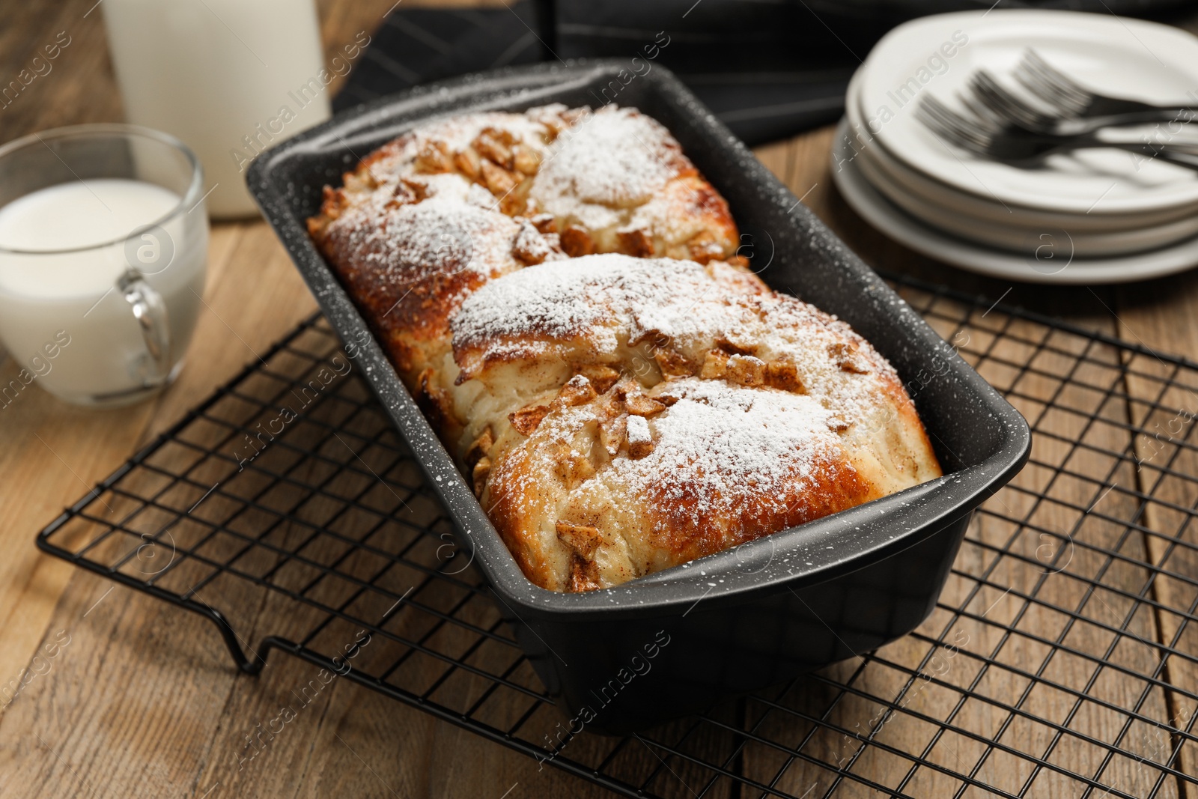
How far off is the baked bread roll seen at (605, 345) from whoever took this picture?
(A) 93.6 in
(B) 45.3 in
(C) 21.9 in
(C) 21.9 in
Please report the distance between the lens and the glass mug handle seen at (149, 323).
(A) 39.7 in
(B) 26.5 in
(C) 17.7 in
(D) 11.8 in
(B) 26.5 in
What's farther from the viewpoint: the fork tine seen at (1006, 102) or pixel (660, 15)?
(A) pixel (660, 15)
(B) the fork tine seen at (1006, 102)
(A) pixel (660, 15)
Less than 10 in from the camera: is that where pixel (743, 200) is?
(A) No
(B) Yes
(A) No
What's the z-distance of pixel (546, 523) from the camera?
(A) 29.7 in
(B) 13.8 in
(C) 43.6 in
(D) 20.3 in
(D) 20.3 in
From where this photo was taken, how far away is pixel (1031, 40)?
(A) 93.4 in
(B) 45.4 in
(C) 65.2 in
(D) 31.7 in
(D) 31.7 in
